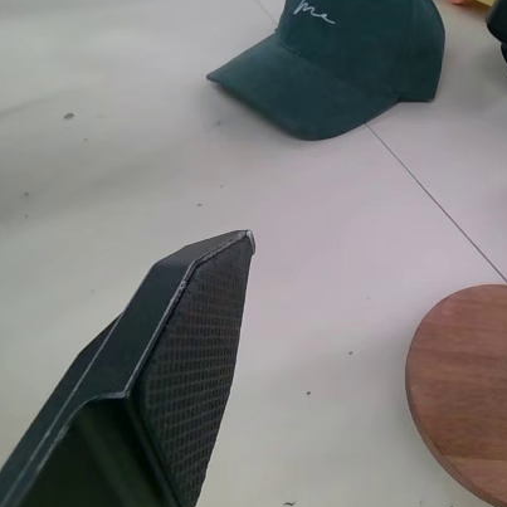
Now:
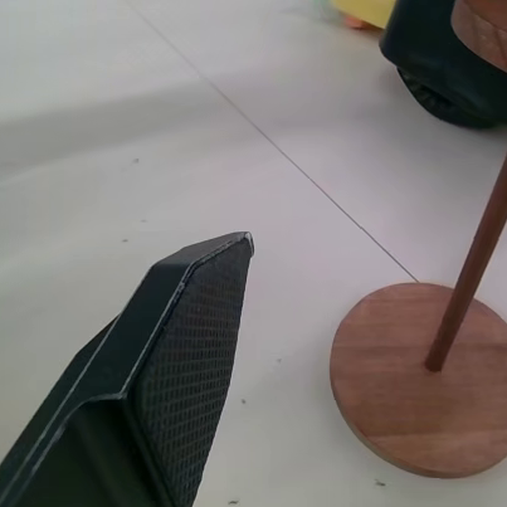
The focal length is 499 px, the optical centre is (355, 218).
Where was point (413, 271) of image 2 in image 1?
[505, 272]
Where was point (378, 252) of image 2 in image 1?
[467, 246]
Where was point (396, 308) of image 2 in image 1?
[486, 312]
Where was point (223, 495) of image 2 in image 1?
[278, 495]
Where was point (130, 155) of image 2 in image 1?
[213, 117]
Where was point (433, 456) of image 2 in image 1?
out of view
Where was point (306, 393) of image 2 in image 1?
[377, 394]
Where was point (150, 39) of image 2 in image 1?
[243, 2]
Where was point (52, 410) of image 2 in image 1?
on the gripper
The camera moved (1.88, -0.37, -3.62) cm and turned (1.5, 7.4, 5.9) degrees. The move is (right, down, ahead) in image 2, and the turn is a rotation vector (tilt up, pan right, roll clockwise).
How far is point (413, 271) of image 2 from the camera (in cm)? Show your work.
In image 1: (505, 272)
Lens distortion: small
Without the rotation = (505, 272) rotated by (-1.5, -7.4, -5.9) degrees = (443, 271)
Shift in x = 443 - 413 = 30 px
Pixels from centre = 443 - 355 = 88 px
Depth = (focal length * move right - pixels from centre * move ahead) / shift = (499 * 1.88 - 88 * (-3.62)) / 30 = (938.12 - (-318.56)) / 30 = 1256.68 / 30 = 41.9 cm
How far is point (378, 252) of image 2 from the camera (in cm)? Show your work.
In image 1: (467, 246)
Lens distortion: small
Without the rotation = (467, 246) rotated by (-1.5, -7.4, -5.9) degrees = (404, 250)
Shift in x = 404 - 378 = 26 px
Pixels from centre = 404 - 355 = 49 px
Depth = (focal length * move right - pixels from centre * move ahead) / shift = (499 * 1.88 - 49 * (-3.62)) / 26 = (938.12 - (-177.38)) / 26 = 1115.5 / 26 = 42.9 cm
